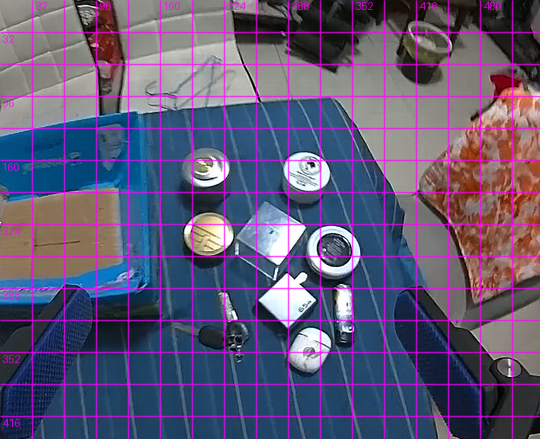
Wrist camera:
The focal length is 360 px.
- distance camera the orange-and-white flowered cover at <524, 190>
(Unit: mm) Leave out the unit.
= 614
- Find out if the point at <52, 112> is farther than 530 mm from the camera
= Yes
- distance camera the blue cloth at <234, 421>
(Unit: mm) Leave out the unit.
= 391
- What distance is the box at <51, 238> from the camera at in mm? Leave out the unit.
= 477
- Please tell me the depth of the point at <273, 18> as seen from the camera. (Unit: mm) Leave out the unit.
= 1707
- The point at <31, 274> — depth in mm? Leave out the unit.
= 446
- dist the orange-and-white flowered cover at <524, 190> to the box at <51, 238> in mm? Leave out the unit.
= 870
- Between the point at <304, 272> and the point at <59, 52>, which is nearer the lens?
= point at <304, 272>
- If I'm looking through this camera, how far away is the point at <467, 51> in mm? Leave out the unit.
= 1983
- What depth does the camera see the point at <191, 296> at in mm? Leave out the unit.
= 459
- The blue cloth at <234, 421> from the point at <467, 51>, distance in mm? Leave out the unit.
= 2495
